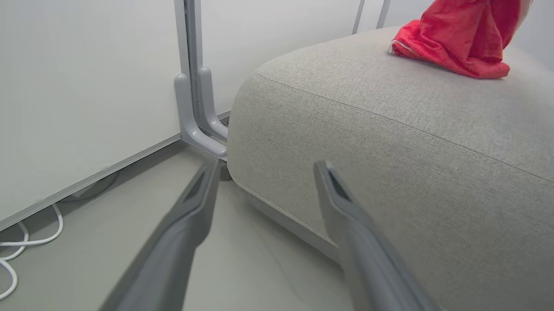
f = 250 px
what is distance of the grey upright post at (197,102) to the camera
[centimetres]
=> 70.5 centimetres.
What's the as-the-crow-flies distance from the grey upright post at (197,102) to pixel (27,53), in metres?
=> 0.380 metres.
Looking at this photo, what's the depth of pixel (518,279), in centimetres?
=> 25.5 centimetres.
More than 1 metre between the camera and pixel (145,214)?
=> No.
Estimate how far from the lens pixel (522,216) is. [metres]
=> 0.240 metres.
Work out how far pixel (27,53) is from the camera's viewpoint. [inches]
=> 14.2 inches.
